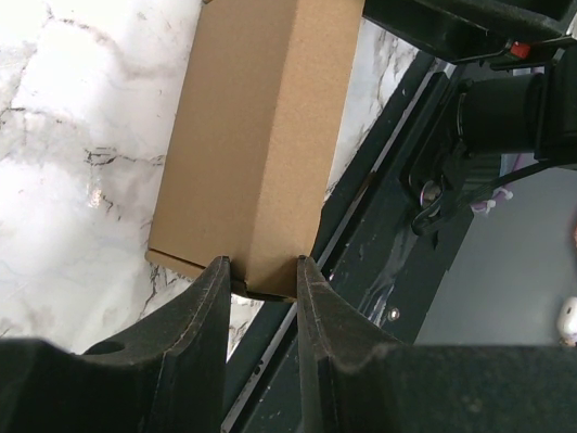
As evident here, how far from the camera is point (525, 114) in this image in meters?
0.314

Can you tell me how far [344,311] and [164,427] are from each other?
0.148ft

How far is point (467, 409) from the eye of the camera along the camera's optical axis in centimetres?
3.0

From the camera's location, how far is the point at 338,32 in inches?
5.81

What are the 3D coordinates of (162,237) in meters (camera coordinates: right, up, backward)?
(-0.057, -0.009, -0.190)

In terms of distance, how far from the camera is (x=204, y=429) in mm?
89

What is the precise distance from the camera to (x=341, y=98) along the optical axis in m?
0.150

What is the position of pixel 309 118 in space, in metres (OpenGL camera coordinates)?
(0.007, 0.033, -0.145)

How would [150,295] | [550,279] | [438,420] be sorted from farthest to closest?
[550,279], [150,295], [438,420]

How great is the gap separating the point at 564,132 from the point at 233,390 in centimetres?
26.8

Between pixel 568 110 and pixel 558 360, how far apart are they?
0.305 meters

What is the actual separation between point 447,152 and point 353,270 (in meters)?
0.134

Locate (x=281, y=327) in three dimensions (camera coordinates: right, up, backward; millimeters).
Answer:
(-5, -70, -270)

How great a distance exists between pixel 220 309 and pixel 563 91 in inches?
11.30

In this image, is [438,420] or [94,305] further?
[94,305]

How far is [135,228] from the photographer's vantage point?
19.6 cm

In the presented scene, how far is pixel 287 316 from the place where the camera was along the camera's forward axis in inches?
10.78

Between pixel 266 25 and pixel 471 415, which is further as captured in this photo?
pixel 266 25

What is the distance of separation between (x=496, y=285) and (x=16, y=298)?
0.438 meters

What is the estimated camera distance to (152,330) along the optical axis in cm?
8.2

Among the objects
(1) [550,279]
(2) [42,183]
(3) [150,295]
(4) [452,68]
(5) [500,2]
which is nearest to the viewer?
(5) [500,2]

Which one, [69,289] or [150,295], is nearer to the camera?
[69,289]

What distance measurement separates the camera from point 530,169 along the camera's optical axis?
31.8cm
